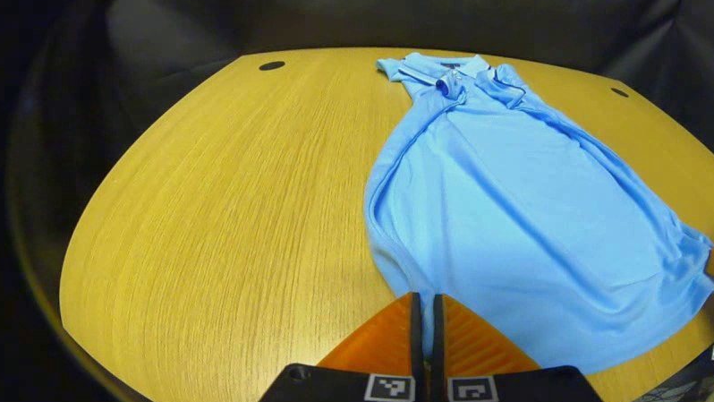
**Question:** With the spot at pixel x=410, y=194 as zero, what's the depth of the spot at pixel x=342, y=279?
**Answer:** -45 millimetres

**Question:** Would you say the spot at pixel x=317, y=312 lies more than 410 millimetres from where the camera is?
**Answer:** no

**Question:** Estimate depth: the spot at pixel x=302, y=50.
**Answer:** 587 millimetres

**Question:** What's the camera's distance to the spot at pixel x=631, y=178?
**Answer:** 208 millimetres

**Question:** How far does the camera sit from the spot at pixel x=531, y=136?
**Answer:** 283 millimetres

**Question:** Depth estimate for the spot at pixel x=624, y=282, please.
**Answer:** 142 millimetres

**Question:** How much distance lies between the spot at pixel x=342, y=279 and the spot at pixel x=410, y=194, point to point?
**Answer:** 98 millimetres

